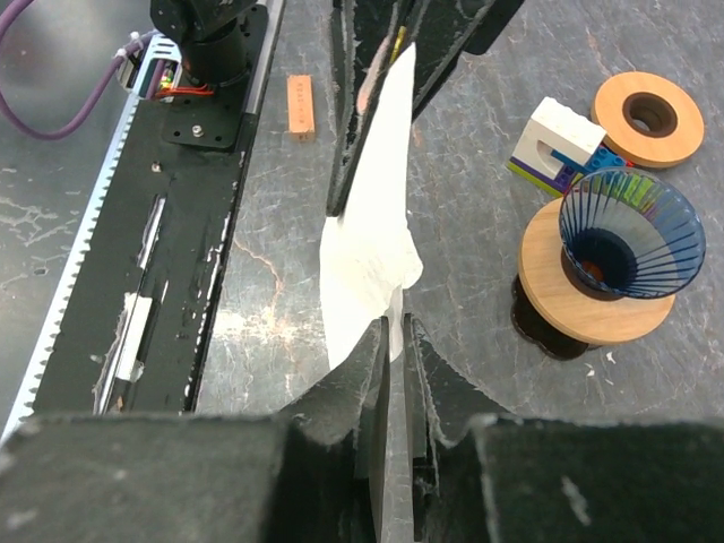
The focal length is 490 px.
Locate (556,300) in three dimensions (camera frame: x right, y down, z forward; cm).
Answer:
(13.9, 2.1, 33.9)

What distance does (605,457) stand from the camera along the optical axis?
3.1cm

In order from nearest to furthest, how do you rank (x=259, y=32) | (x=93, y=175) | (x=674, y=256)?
1. (x=674, y=256)
2. (x=93, y=175)
3. (x=259, y=32)

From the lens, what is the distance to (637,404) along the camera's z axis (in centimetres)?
40.4

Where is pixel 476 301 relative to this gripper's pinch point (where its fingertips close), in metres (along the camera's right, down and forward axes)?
(0.094, 0.010, 0.289)

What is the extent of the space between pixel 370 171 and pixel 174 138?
39.6 cm

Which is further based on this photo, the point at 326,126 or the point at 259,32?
the point at 259,32

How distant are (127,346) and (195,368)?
0.059m

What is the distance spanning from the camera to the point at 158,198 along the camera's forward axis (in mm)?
468

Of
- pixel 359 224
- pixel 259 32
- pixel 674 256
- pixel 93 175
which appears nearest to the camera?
pixel 359 224

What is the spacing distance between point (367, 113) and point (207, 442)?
130 mm

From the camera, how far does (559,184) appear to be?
1.532 feet

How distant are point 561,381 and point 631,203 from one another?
16.5 cm

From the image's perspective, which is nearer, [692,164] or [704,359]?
[704,359]

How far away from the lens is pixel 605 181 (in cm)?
32.6

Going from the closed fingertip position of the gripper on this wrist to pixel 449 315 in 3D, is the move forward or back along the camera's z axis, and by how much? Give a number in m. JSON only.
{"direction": "forward", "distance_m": 0.284}

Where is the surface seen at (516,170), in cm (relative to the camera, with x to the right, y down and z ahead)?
(15.9, -10.4, 49.0)

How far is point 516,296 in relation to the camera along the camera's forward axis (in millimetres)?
440

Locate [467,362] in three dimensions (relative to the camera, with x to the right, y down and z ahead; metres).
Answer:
(0.092, 0.079, 0.417)

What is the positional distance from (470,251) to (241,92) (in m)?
0.284

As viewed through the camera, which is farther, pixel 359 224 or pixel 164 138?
pixel 164 138

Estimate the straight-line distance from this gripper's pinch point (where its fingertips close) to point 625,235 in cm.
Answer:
28.2

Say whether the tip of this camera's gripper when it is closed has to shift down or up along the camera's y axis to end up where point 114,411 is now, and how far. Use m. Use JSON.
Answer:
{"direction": "down", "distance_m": 0.092}

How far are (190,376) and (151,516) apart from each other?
40.4 cm

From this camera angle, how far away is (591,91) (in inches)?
21.24

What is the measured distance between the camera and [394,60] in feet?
0.462

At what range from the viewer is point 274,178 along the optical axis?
0.484 metres
